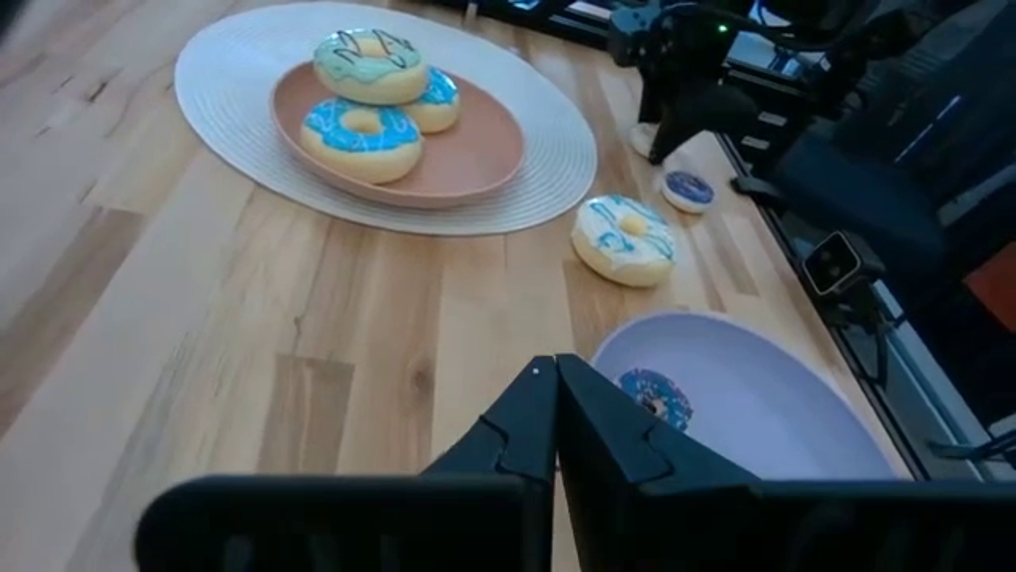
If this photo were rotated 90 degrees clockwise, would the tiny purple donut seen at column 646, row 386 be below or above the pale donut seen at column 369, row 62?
below
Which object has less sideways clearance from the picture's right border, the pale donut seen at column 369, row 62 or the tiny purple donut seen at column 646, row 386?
the tiny purple donut
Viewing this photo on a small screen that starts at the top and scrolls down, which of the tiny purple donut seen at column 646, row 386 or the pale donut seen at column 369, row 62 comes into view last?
the tiny purple donut
